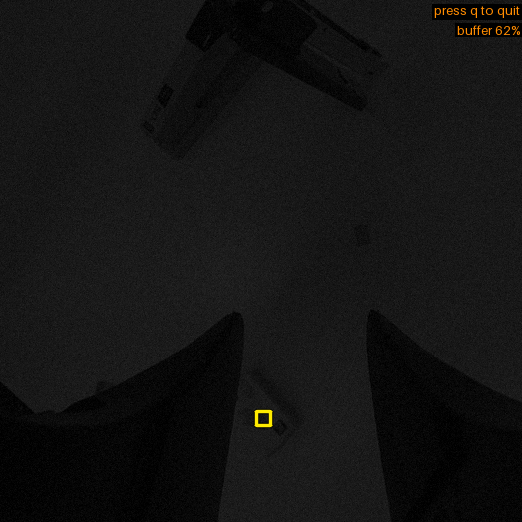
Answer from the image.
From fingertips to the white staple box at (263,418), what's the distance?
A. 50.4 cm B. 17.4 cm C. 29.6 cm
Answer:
B
